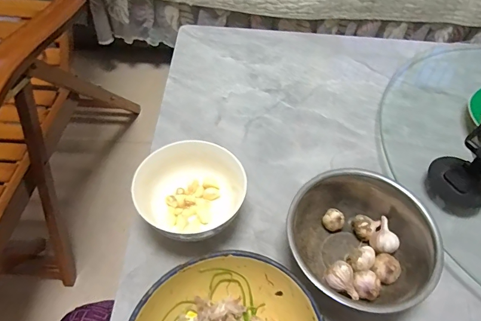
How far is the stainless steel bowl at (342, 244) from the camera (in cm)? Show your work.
Edge pixels: (287, 240), (441, 240)
Actual span ~ 19.7 cm
Span in pixels = 441 - 287 = 154 px
Focal length ~ 360 px
Depth = focal length * actual span / span in pixels = 360 * 19.7 / 154 = 46.1 cm
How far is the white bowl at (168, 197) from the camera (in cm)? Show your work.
Edge pixels: (130, 191), (246, 191)
Actual span ~ 15.5 cm
Span in pixels = 246 - 130 = 116 px
Depth = focal length * actual span / span in pixels = 360 * 15.5 / 116 = 48.1 cm
